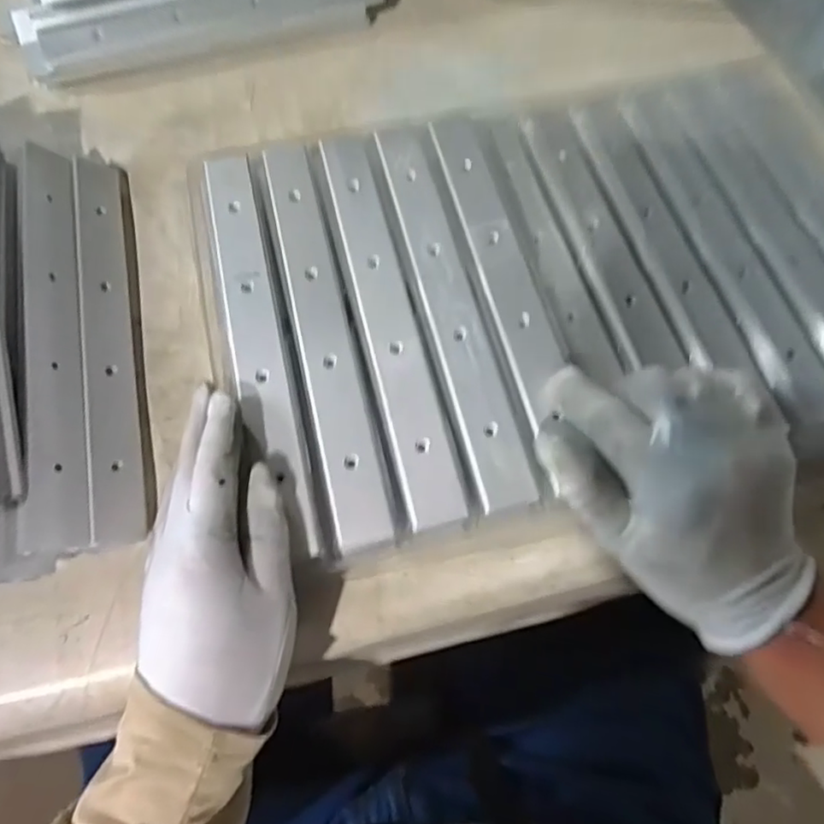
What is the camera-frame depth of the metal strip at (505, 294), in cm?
36.2
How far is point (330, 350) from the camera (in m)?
0.34
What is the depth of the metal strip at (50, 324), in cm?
33.8
